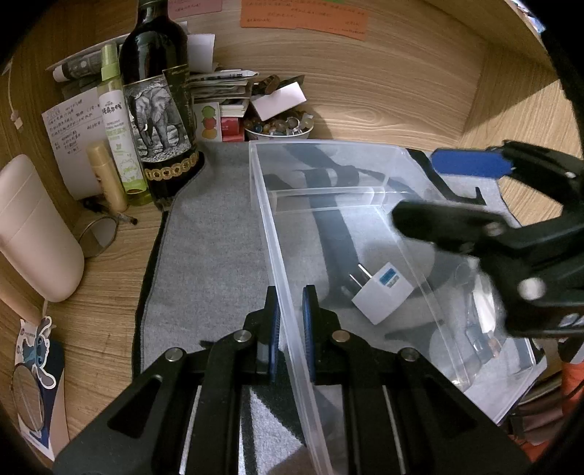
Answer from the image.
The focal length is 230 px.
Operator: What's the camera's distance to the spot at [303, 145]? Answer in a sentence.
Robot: I'd say 194 millimeters.
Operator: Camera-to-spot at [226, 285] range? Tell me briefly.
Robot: 179 millimeters or so.
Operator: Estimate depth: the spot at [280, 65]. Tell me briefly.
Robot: Somewhere near 291 millimeters.
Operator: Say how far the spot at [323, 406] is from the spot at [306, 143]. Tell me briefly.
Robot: approx 214 millimeters
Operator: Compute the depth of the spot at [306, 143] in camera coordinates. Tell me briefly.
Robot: Approximately 192 millimeters.
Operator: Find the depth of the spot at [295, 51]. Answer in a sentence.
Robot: I'd estimate 273 millimeters.
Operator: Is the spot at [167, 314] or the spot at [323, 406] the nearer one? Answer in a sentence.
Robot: That's the spot at [323, 406].
